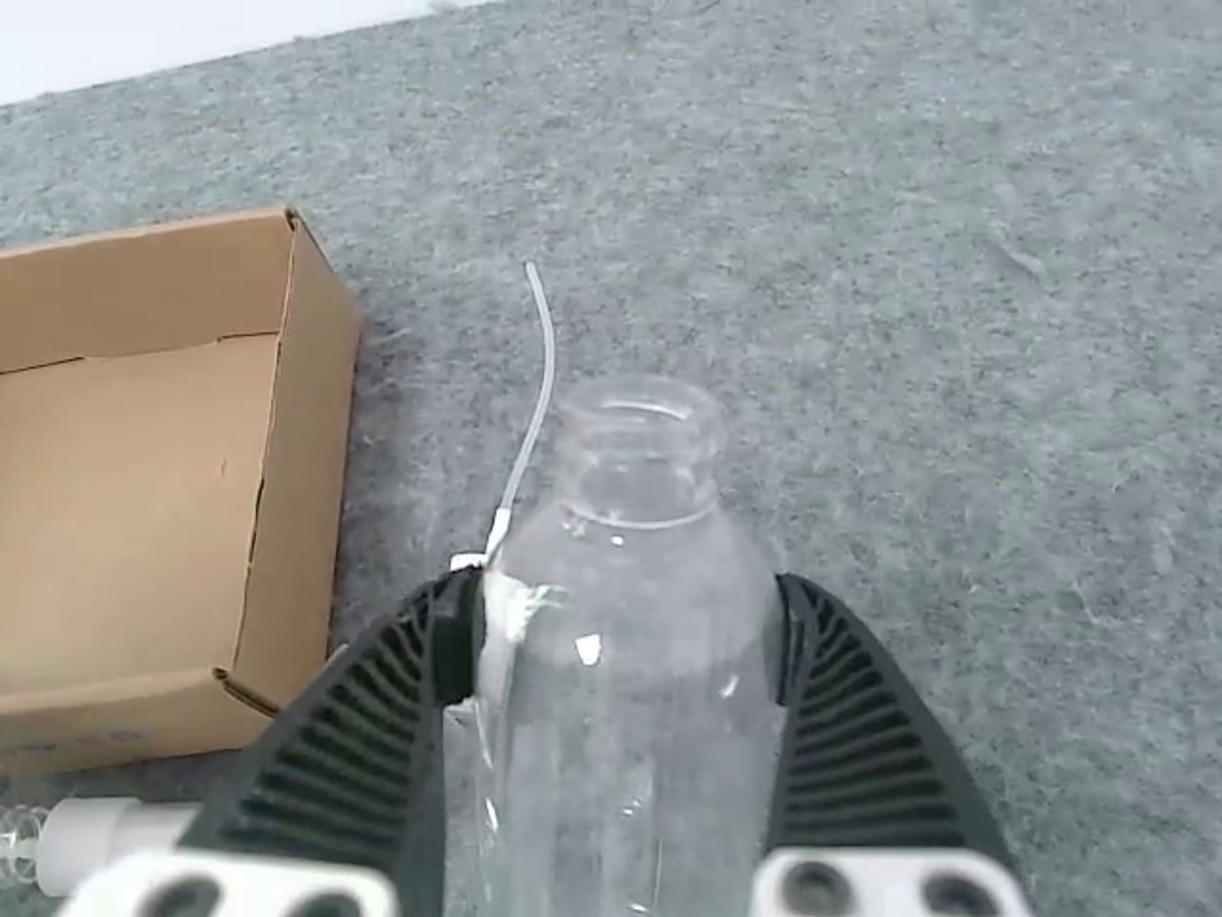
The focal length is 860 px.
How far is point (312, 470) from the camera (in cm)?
25.4
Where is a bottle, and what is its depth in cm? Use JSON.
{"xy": [631, 658], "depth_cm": 12.8}
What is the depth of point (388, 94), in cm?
39.8
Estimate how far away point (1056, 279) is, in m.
0.291
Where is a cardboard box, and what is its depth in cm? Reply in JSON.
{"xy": [180, 354], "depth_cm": 31.7}
